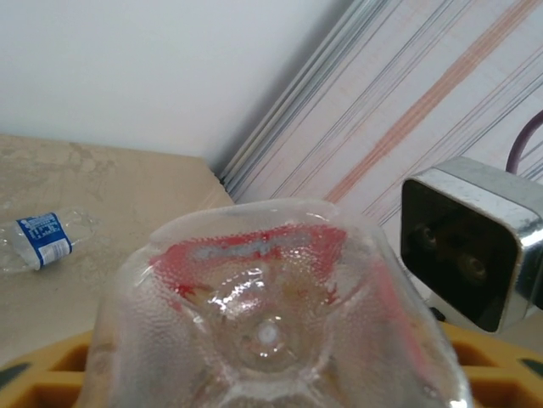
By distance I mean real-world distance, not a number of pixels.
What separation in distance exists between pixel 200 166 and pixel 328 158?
333mm

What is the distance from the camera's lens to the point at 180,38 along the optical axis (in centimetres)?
60.6

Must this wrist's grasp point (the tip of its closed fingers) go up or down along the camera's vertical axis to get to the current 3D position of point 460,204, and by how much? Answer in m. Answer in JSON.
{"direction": "up", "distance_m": 0.033}

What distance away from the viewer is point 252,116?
0.888 metres

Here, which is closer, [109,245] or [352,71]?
[109,245]

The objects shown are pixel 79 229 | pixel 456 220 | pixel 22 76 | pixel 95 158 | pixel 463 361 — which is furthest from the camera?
pixel 95 158

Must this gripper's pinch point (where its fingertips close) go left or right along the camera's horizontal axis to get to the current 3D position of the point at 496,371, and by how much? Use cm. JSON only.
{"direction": "right", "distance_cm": 4.0}

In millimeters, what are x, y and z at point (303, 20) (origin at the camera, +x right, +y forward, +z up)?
(80, 747, 411)

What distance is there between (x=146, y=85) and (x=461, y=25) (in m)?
0.613

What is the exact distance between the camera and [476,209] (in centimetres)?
9.5

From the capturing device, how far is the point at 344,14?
0.740 meters

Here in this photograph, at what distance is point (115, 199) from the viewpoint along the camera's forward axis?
590 mm

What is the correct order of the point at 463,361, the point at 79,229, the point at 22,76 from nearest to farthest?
the point at 463,361 < the point at 79,229 < the point at 22,76

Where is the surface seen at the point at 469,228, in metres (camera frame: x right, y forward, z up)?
(0.061, 0.100, -0.008)

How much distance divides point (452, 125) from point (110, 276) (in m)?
0.659

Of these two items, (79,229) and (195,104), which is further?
(195,104)

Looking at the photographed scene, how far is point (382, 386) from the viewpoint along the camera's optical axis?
60 millimetres

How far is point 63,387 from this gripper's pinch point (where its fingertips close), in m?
0.052

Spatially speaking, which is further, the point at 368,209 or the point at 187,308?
the point at 368,209

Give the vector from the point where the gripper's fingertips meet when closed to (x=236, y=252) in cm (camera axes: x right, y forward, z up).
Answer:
(-0.8, -1.4, 2.2)

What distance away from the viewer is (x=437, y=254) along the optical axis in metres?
0.121

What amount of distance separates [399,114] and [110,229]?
0.599 m

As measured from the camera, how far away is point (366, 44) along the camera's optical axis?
723 mm

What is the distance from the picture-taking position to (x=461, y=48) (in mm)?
622

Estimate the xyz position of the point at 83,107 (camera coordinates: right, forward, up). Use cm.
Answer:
(-33.7, 59.9, 17.2)

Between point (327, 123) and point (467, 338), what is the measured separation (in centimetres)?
74.8

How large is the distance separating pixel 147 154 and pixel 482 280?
74.6 cm
